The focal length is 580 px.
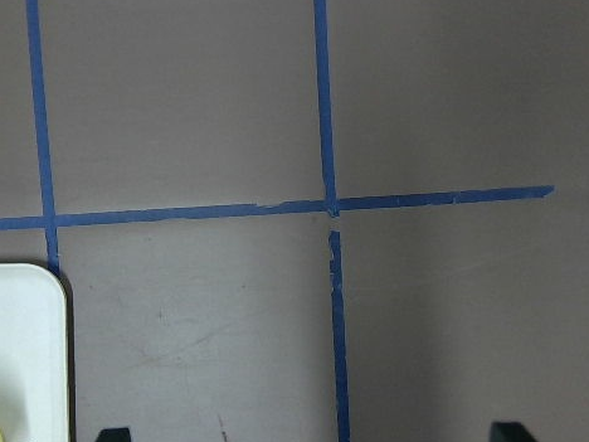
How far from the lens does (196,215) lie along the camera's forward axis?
0.492 meters

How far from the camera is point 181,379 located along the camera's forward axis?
1.631 feet

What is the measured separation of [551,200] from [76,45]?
0.419 metres

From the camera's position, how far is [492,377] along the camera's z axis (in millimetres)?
506

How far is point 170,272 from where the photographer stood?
0.493 meters

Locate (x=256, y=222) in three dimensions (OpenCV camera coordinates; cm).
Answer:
(-3.3, 0.1, 49.3)

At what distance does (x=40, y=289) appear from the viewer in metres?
0.486

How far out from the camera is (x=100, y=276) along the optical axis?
0.491 m

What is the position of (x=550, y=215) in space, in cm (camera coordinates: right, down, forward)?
(21.4, -0.4, 50.2)

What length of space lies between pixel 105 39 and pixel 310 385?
1.117ft

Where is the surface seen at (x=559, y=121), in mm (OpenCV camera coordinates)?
(220, -83, 499)

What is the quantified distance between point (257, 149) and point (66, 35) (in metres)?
0.186

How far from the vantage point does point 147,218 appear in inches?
19.31

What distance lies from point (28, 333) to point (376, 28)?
1.284 feet

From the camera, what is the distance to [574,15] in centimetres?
49.5

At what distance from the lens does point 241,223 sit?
1.618 feet

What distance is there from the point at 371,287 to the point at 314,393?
104 millimetres

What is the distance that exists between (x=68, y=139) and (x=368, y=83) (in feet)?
0.840
